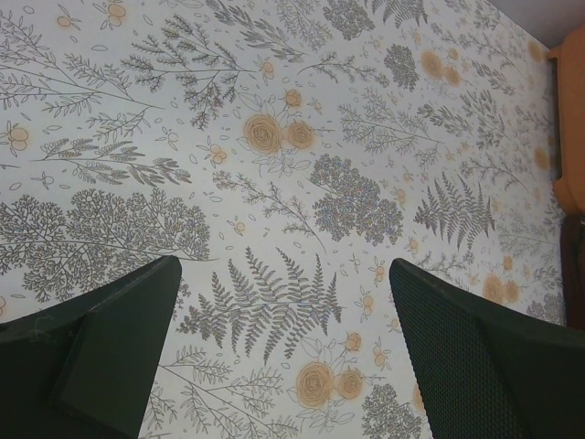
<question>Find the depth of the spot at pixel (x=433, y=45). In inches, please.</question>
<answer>19.2 inches</answer>
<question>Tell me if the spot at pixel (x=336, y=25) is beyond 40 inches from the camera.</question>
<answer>no</answer>
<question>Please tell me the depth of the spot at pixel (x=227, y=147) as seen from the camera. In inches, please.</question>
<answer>12.6 inches</answer>
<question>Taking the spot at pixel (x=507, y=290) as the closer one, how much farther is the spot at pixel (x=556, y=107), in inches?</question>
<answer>5.7 inches</answer>
